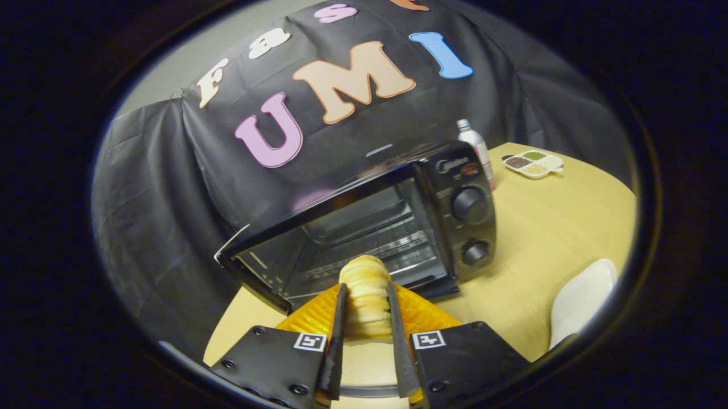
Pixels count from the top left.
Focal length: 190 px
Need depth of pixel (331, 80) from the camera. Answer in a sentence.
The distance between the camera and pixel (331, 80) comes out to 465 mm.
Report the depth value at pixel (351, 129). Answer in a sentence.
Pixel (351, 129) lies at roughly 569 mm from the camera.
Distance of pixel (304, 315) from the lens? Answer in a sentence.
By my estimate, pixel (304, 315) is 87 mm from the camera.
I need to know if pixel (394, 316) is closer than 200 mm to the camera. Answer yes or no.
yes
